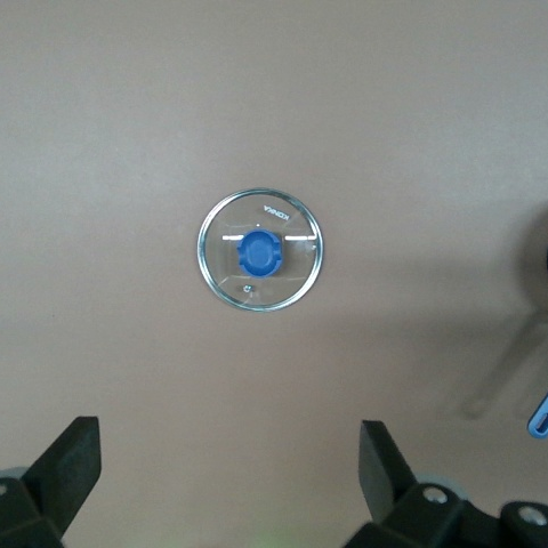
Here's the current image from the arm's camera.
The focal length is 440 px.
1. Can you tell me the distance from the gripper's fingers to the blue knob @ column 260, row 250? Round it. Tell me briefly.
42 cm away.
